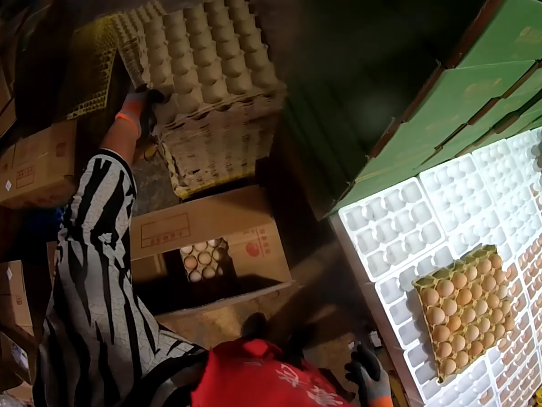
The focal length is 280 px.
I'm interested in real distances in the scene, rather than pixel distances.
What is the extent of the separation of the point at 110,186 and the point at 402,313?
67.1 centimetres

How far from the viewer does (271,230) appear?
799 millimetres

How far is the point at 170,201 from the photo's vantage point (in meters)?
1.500

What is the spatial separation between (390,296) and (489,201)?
43.8 cm

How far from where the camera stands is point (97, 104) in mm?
1415

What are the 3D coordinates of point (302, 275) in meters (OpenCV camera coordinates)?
(0.151, 0.367, 1.377)

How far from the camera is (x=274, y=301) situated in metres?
1.360

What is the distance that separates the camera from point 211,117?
55.6cm

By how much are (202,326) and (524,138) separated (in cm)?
167.8

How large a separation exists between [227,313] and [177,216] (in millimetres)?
730

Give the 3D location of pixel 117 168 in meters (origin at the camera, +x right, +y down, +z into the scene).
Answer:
(-0.225, -0.046, 0.356)

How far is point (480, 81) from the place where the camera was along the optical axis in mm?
196

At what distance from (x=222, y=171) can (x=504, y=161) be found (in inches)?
38.19

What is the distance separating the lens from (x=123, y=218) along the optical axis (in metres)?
0.346

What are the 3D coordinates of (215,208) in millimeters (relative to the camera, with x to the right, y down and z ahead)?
(-160, 14, 786)

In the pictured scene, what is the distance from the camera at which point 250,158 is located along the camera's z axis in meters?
0.866

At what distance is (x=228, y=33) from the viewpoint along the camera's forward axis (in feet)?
1.692
